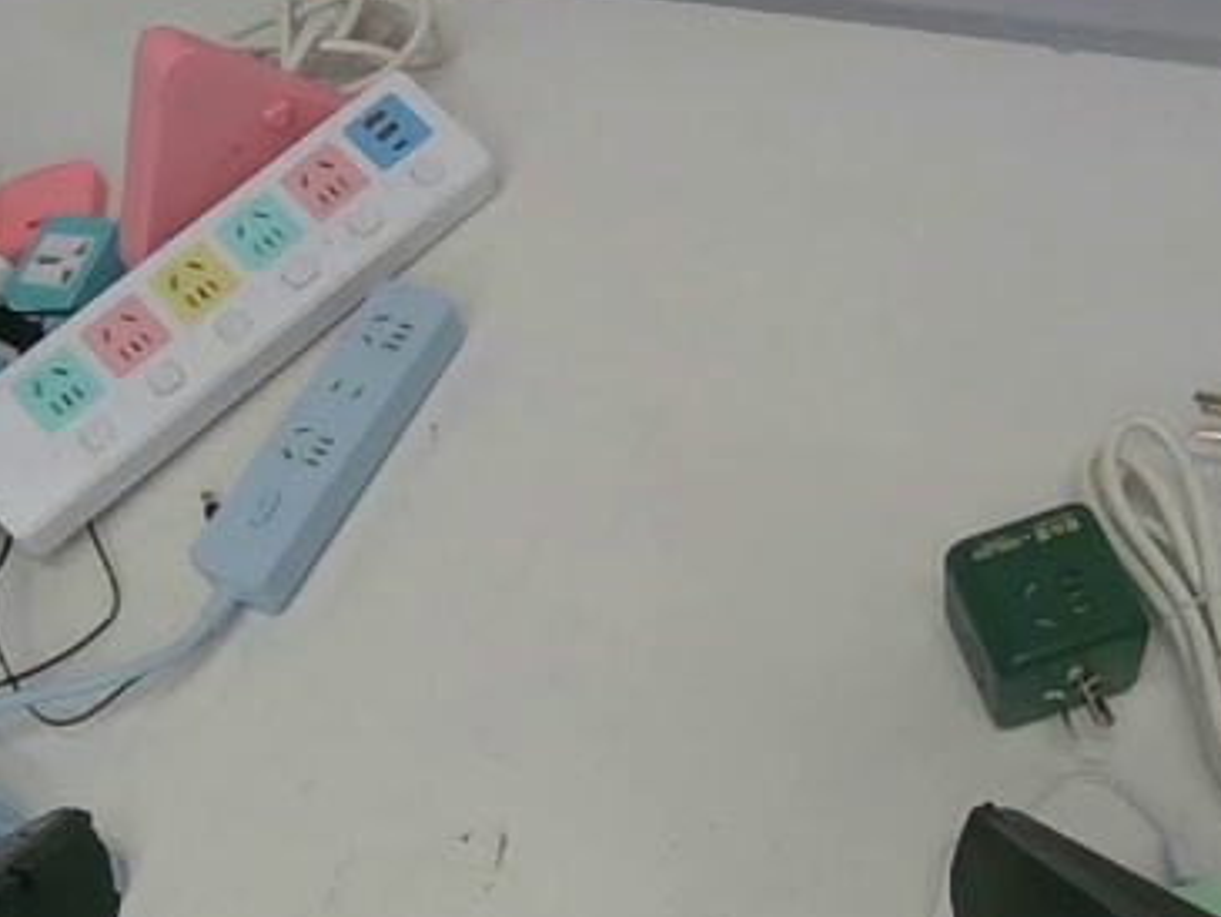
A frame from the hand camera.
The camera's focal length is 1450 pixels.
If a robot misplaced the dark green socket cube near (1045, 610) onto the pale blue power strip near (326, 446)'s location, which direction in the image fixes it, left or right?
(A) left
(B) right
B
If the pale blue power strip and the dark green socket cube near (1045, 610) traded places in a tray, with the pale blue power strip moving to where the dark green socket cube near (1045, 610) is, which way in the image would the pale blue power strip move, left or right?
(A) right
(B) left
A
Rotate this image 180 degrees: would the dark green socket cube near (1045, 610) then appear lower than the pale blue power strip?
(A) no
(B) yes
A
